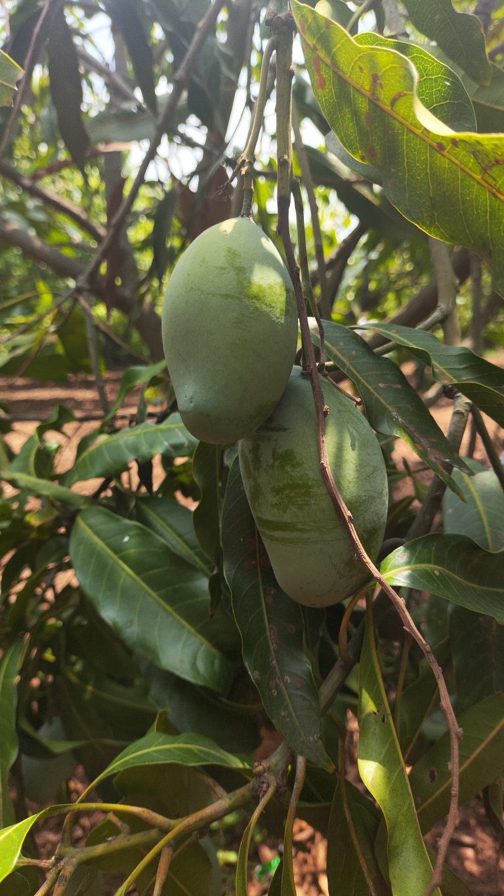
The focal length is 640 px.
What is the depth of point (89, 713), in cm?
53.6
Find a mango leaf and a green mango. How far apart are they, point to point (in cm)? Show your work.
Mango leaf: at (268, 627), depth ≈ 35.8 cm
Green mango: at (307, 496), depth ≈ 29.5 cm
Offset in the image plane ≈ 8.0 cm
Depth offset = 35.8 - 29.5 = 6.3 cm
Distance = sqrt(offset in the image plane^2 + depth offset^2) = sqrt(8.0^2 + 6.3^2) = 10.2 cm
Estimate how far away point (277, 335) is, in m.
0.278
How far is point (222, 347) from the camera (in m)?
0.271
